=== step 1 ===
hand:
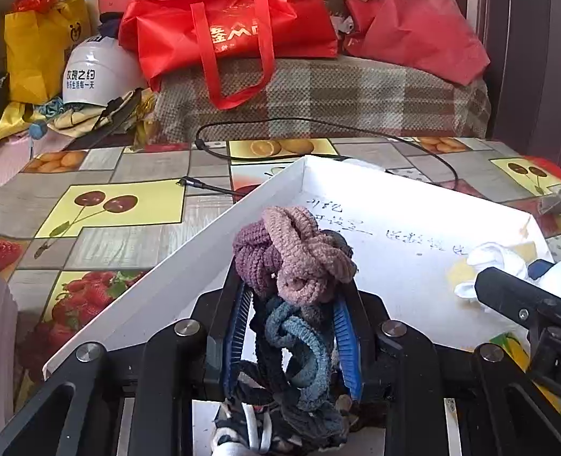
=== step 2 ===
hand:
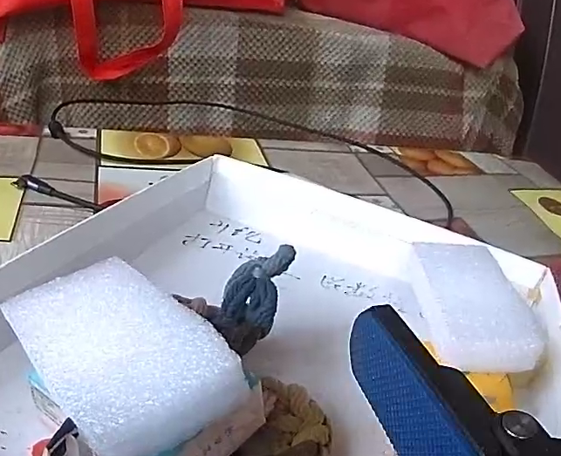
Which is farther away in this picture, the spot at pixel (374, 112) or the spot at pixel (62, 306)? The spot at pixel (374, 112).
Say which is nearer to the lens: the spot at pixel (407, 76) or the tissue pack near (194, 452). The tissue pack near (194, 452).
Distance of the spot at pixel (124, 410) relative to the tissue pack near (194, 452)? 2.7 centimetres.
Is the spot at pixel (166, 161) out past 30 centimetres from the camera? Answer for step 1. Yep.
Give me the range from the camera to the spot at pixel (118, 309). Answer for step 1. 15.4 centimetres.
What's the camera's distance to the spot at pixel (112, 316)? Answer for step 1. 15.1 centimetres.
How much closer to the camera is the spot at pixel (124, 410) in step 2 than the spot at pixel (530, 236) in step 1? 10.4 centimetres.
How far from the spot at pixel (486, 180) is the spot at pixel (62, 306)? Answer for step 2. 50.6 centimetres.
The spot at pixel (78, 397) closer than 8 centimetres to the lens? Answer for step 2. Nope.
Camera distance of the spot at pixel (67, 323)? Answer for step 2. 16.6 centimetres.
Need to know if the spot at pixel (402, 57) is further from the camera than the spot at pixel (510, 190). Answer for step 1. Yep.
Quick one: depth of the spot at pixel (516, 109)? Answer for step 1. 64.3 centimetres.
